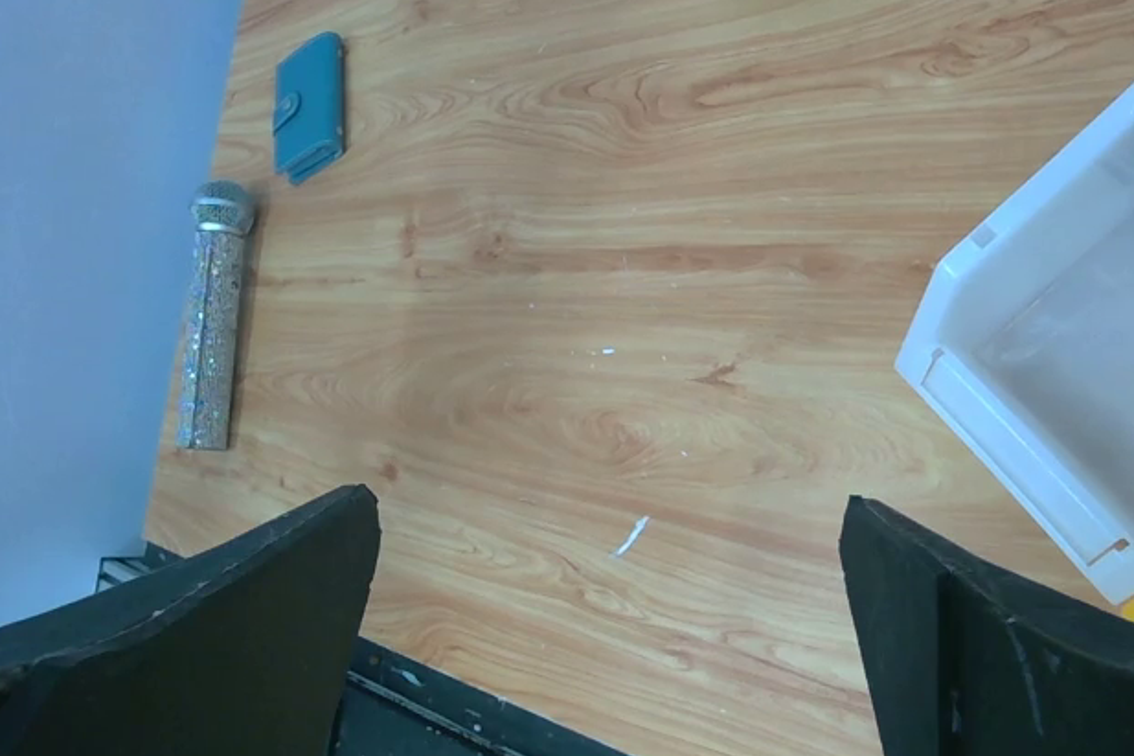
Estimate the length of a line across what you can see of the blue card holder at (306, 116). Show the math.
Physical size ≈ 11.6 cm
Opposite edges: (307, 41), (307, 177)
Apparent size = 177 - 41 = 136 px
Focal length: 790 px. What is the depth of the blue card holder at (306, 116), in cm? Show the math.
Depth = focal length * physical size / apparent size = 790 * 11.6 / 136 = 67.4 cm
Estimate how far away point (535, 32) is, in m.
0.523
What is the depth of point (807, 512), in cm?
37.3
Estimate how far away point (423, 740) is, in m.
0.496
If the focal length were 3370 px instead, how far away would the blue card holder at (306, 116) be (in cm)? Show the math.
Depth = focal length * physical size / apparent size = 3370 * 11.6 / 136 = 287.4 cm
